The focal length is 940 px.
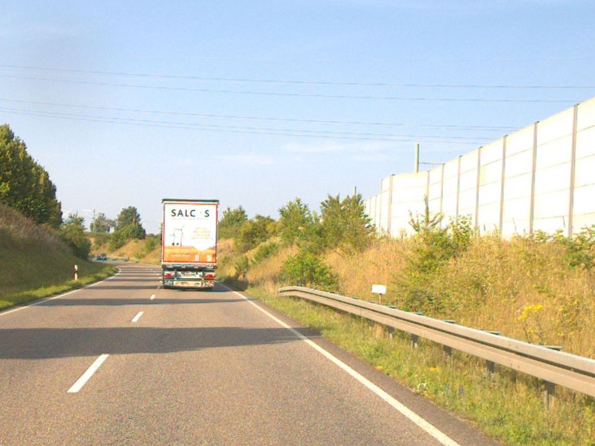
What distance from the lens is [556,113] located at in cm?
3940

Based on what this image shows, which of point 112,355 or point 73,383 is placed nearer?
point 73,383

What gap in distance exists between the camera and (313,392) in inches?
426

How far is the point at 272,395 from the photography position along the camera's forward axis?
1040 cm

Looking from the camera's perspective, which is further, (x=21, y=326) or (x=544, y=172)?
(x=544, y=172)

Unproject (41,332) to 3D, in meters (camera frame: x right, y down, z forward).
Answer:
(-5.04, 2.06, 18.08)

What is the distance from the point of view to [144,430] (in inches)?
320

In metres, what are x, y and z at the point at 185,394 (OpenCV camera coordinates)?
(-1.25, 1.83, 10.32)

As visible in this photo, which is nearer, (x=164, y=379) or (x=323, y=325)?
(x=164, y=379)

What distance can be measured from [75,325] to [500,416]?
1302 centimetres

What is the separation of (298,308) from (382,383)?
14112mm

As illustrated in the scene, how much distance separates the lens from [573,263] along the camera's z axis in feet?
66.7

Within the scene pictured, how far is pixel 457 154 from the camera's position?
56759 mm

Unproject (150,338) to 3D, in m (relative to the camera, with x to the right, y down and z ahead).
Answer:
(-2.73, 2.05, 17.18)

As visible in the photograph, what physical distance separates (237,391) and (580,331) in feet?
22.4

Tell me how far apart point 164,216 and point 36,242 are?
30.0 metres

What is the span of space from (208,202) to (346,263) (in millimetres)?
6937

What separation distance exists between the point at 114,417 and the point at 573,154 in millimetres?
30858

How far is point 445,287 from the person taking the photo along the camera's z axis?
81.0 feet

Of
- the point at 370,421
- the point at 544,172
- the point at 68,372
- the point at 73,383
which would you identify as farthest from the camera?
the point at 544,172

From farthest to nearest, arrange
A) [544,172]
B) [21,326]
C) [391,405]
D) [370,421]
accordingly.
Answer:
[544,172], [21,326], [391,405], [370,421]

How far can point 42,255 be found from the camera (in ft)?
221

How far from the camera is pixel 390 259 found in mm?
35077
